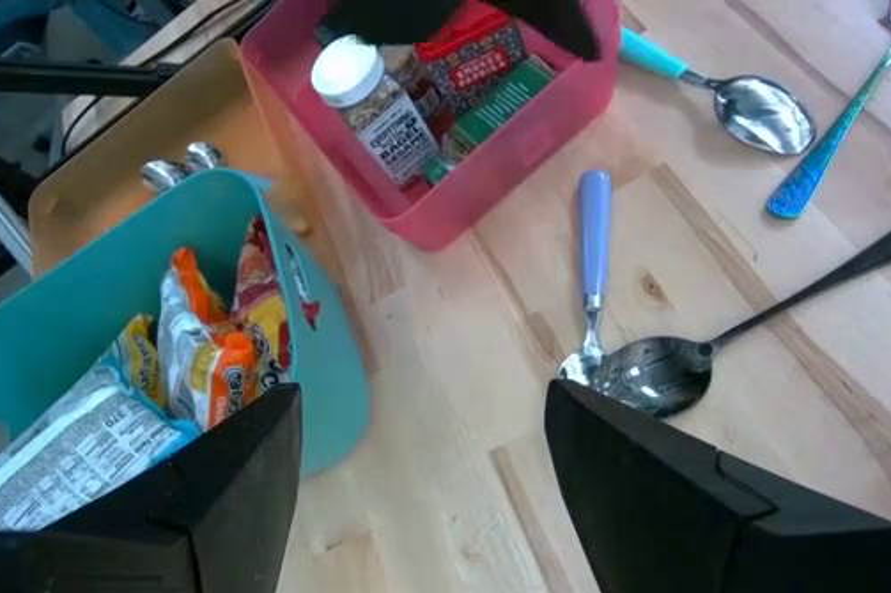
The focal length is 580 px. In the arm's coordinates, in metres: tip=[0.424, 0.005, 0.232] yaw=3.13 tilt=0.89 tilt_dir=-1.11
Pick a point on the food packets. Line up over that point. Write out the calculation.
Food packets: pixel (199, 363)
Going straight down, the gripper lands at: (626, 511)
Offset right in the image: about -0.210 m
Offset up in the image: about 0.084 m
Image right, in the arm's axes = (cos(yaw), sin(yaw)) = (cos(3.13), sin(3.13)) = (-1.000, 0.012)
Image up, in the arm's axes = (-sin(yaw), cos(yaw)) = (-0.012, -1.000)
Move = offset right * image right + offset up * image up = -0.210 * (-1.000, 0.012) + 0.084 * (-0.012, -1.000) = (0.209, -0.087) m
Goal = tip + move = (0.424, 0.005) + (0.209, -0.087) = (0.633, -0.082) m
Distance to move = sqrt(0.209^2 + (-0.087)^2) = 0.226 m
Lined up to begin with (within 0.02 m)? 0.226 >= 0.02, so no
